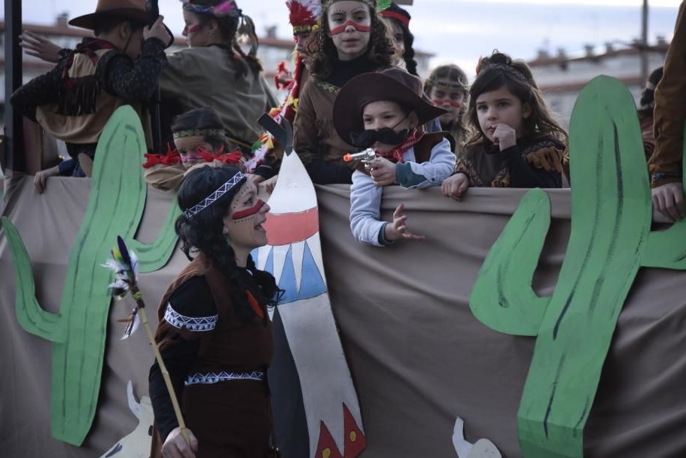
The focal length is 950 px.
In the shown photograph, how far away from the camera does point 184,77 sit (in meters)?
5.61

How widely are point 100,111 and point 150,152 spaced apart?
0.37 meters

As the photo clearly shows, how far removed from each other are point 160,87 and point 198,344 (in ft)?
9.23

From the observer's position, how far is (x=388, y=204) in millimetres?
3849

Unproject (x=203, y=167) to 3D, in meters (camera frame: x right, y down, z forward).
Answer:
(-0.49, -0.22, 3.34)

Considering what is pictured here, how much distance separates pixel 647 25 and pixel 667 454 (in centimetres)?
2358

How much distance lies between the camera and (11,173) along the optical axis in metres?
6.21

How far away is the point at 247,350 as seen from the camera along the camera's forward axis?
321cm

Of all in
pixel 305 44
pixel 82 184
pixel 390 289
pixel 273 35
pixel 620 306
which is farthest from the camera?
pixel 273 35

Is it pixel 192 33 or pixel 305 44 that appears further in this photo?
pixel 192 33

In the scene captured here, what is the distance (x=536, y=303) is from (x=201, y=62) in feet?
10.1

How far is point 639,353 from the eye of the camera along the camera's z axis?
113 inches

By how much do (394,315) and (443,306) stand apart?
249 mm

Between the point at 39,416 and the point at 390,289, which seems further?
the point at 39,416

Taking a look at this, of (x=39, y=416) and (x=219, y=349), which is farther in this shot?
(x=39, y=416)

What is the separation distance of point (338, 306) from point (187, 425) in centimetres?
97

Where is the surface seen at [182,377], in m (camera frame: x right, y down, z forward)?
(-0.53, 0.49, 3.14)

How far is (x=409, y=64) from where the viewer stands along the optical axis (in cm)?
565

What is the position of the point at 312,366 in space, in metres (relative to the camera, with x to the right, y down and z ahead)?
(-0.12, 0.55, 3.84)

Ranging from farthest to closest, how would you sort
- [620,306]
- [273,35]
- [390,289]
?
[273,35] > [390,289] > [620,306]

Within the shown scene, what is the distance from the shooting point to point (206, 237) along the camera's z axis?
3.25 meters

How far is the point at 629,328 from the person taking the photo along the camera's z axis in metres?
2.90

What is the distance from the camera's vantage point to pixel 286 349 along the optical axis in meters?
3.87
